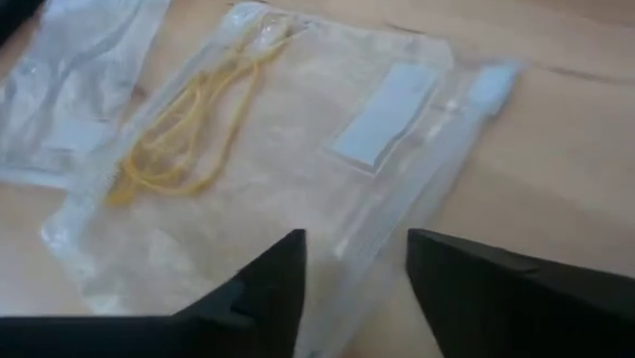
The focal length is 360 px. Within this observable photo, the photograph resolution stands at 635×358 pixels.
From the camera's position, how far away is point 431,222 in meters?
0.107

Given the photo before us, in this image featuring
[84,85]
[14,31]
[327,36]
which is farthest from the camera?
[14,31]

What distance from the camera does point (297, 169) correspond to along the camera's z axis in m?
0.134

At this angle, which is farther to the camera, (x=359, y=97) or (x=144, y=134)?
(x=144, y=134)

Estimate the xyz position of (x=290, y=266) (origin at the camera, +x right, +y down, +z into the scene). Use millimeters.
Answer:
(-6, 20, 79)

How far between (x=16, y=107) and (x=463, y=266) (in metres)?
0.301

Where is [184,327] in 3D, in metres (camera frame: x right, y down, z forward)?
(-0.013, 0.014, 0.034)

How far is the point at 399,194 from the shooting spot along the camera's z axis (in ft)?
0.375

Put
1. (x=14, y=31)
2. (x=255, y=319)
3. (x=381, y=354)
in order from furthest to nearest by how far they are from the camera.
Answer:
1. (x=14, y=31)
2. (x=381, y=354)
3. (x=255, y=319)

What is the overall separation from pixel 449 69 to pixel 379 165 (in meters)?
0.043

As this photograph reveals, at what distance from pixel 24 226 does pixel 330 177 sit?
172 millimetres

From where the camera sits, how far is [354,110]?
135 millimetres

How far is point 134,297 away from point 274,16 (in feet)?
0.465

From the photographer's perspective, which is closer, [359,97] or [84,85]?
[359,97]

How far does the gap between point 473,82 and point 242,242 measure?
99 mm

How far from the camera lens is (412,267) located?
101 millimetres

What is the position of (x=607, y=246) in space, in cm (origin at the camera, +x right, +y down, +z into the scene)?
(7.3, 1.7, 8.7)

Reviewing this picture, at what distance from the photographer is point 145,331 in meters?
0.035

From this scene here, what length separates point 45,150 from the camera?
8.24 inches

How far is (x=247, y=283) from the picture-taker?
0.069 m

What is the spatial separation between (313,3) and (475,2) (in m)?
0.074

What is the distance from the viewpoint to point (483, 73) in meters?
0.120
